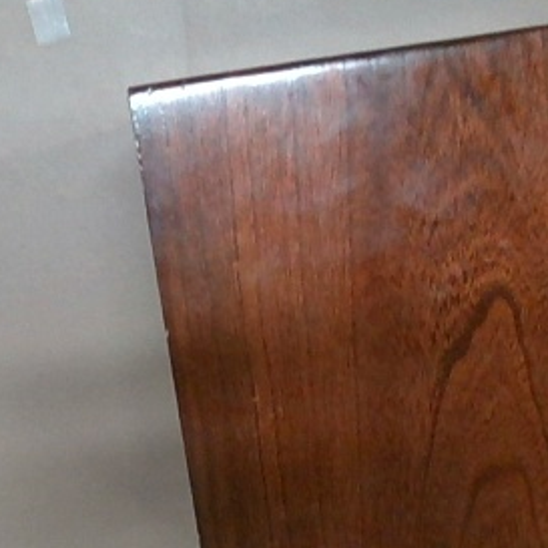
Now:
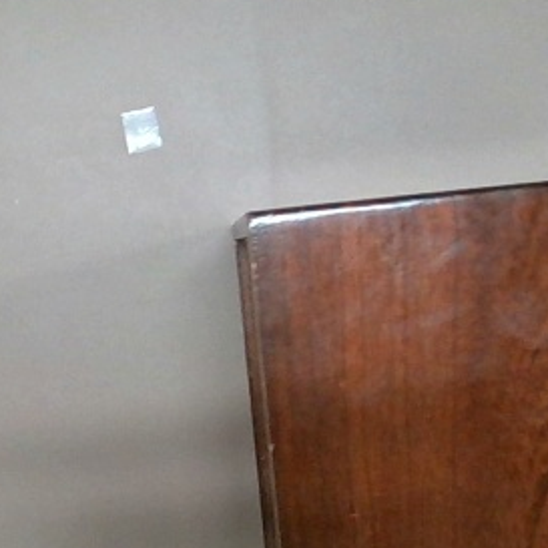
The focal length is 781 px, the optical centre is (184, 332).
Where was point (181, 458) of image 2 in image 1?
[112, 360]
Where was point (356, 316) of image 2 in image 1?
[246, 193]
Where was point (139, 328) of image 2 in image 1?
[61, 229]
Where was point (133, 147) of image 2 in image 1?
[41, 37]
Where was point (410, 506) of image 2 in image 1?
[312, 388]
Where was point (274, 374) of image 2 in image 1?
[164, 258]
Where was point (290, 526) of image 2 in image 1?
[190, 413]
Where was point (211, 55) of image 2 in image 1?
out of view
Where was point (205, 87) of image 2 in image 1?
out of view
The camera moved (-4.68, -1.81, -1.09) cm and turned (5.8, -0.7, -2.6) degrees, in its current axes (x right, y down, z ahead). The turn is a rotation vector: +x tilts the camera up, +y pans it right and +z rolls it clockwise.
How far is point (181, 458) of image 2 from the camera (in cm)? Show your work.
Same point in image 1: (112, 360)
Lens distortion: small
With the camera's turn undone = (112, 360) rotated by (-5.8, 0.7, 2.6) degrees = (118, 437)
Parallax in x = 118 - 181 = -63 px
Pixels from centre = 118 - 184 = -66 px
Depth = (focal length · move right - pixels from centre · move ahead) / parallax = (781 · (-4.68) - (-66) · (-1.09)) / (-63) = (-3655.08 - 71.94) / (-63) = -3727.02 / (-63) = 59.2 cm
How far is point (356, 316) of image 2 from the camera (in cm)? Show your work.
Same point in image 1: (246, 193)
Lens distortion: small
With the camera's turn undone = (246, 193) rotated by (-5.8, 0.7, 2.6) degrees = (259, 276)
Parallax in x = 259 - 356 = -97 px
Pixels from centre = 259 - 184 = 75 px
Depth = (focal length · move right - pixels from centre · move ahead) / parallax = (781 · (-4.68) - 75 · (-1.09)) / (-97) = (-3655.08 - (-81.75)) / (-97) = -3573.33 / (-97) = 36.8 cm
